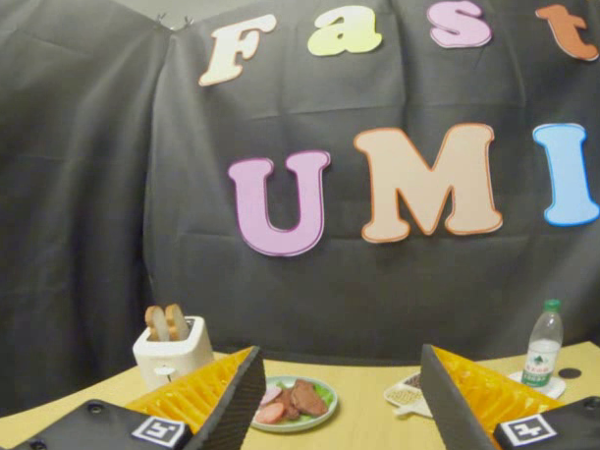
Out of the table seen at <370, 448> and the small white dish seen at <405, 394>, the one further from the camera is the small white dish.
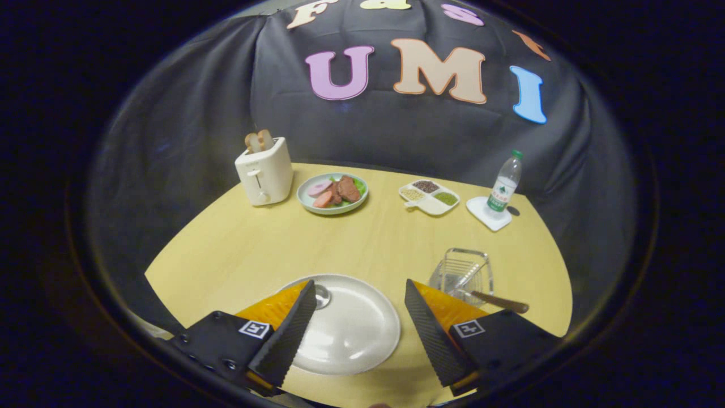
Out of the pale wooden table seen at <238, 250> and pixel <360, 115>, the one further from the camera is pixel <360, 115>.
